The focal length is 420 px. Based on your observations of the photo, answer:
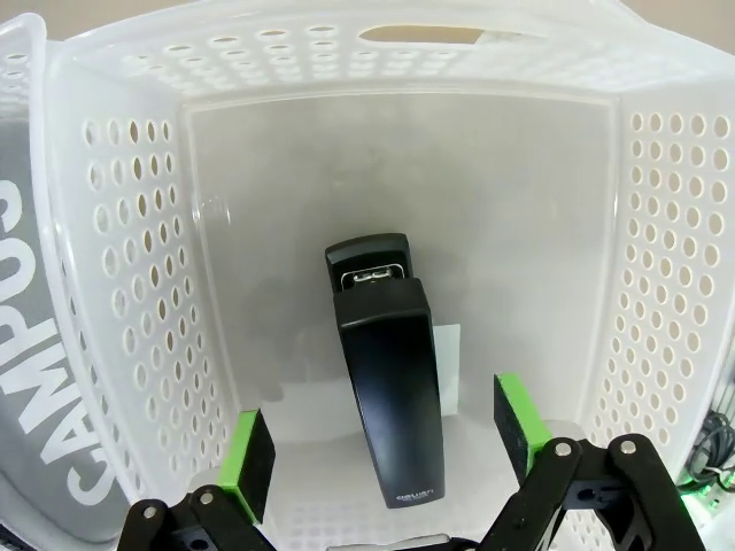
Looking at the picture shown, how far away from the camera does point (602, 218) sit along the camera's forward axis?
0.18 metres

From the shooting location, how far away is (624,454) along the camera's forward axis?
82 mm

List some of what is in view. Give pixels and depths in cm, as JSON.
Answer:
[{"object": "small black stapler", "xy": [385, 389], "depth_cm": 13.9}, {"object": "pouch", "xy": [35, 344], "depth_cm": 14.2}]

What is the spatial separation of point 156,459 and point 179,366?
3.7 centimetres

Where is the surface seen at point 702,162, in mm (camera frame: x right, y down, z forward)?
(134, -48, 119)

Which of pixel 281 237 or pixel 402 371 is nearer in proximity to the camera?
pixel 402 371

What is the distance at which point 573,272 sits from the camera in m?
0.19

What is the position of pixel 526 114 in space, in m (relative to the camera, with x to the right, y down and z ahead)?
(0.072, -0.074, 0.161)

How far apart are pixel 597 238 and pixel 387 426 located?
0.13 m

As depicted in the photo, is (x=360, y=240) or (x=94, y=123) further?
(x=360, y=240)

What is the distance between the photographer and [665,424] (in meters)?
0.15

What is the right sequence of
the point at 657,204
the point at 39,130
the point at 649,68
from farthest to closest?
1. the point at 657,204
2. the point at 649,68
3. the point at 39,130

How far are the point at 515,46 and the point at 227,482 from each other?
0.15 metres

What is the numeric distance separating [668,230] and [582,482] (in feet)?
0.40

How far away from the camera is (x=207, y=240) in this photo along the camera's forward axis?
0.16 m

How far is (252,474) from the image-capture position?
108 millimetres

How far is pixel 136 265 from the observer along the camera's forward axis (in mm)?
117

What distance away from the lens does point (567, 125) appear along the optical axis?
0.17 meters
